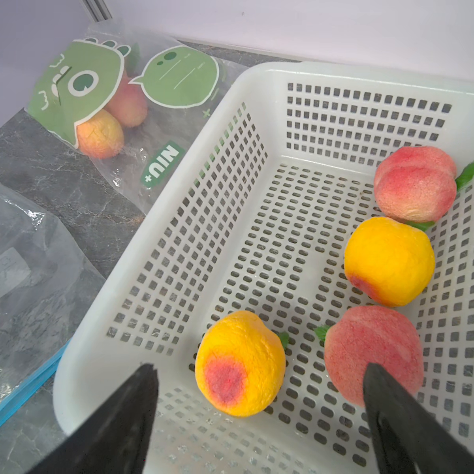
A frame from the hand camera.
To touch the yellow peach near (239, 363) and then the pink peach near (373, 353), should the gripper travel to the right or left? Right
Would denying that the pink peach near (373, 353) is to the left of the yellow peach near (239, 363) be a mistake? No
